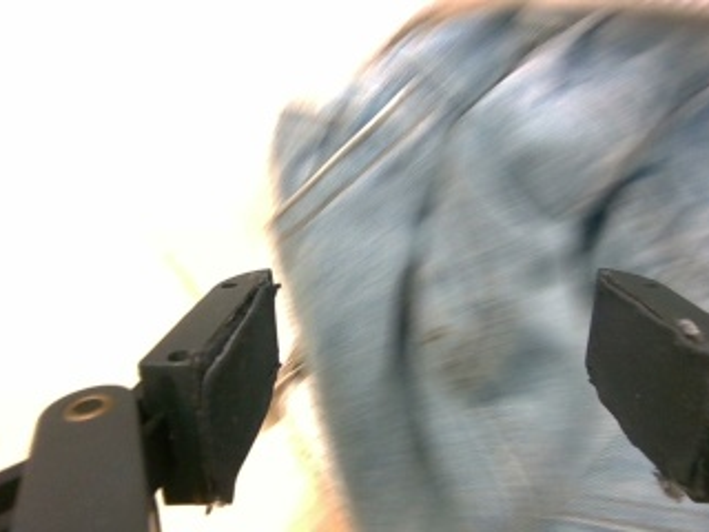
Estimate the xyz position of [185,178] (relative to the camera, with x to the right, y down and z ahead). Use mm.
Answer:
(-84, -44, 249)

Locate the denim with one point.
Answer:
(504, 289)

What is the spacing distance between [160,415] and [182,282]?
0.513 ft

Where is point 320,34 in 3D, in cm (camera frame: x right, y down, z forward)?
(-2.2, -15.1, 31.6)

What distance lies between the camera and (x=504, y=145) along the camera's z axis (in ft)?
0.77

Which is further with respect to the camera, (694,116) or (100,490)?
(694,116)

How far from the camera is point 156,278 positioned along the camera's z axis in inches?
8.55

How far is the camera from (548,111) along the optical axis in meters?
0.24

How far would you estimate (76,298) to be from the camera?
0.696 feet

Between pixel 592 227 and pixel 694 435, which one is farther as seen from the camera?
pixel 592 227

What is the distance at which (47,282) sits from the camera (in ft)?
0.71

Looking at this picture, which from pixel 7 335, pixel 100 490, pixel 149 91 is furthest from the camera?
pixel 149 91

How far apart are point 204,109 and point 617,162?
222 mm

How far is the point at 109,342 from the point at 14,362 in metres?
0.04

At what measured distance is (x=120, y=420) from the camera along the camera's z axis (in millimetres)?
64

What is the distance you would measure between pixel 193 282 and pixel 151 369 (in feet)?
0.51

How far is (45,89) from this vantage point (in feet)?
0.93

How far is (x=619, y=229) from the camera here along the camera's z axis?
0.22m
